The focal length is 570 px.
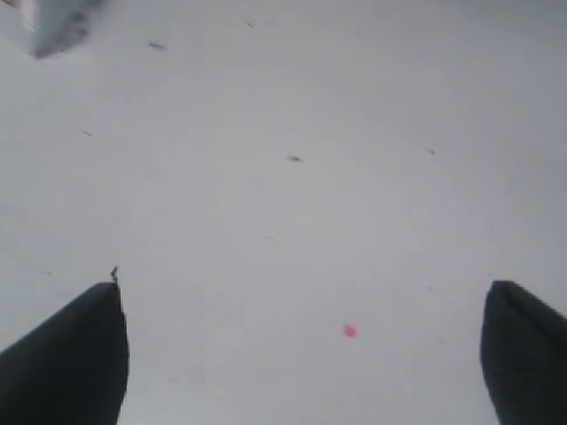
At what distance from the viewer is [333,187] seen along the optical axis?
26.0 cm

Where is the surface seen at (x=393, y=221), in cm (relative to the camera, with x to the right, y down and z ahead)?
(4.9, 0.4, 25.9)

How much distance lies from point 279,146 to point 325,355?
10.7 cm

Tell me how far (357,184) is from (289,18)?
3.07 inches

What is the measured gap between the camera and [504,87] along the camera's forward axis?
0.230 metres

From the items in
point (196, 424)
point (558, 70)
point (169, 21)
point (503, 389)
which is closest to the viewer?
point (503, 389)

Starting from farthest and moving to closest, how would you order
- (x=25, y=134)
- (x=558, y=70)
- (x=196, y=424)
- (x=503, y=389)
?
(x=196, y=424), (x=25, y=134), (x=558, y=70), (x=503, y=389)

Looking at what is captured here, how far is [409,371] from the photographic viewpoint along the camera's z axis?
28.2cm

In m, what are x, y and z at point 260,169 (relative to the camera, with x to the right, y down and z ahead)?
(-0.011, -0.020, 0.265)

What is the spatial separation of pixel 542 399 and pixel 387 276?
17.4cm

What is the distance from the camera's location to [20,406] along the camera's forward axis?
8.1cm

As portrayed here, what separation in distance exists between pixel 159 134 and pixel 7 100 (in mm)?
76

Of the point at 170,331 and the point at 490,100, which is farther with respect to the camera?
the point at 170,331

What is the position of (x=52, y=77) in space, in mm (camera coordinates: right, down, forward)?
(-108, -63, 269)

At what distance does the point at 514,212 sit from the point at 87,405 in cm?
19.7

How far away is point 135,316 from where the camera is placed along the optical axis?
0.307 metres

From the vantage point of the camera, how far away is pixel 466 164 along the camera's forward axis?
0.244m

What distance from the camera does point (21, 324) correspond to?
0.324 m

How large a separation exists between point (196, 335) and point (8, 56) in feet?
0.533

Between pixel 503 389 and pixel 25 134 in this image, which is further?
pixel 25 134

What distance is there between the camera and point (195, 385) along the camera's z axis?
0.314m

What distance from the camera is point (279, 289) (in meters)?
0.284

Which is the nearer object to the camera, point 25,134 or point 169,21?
point 169,21
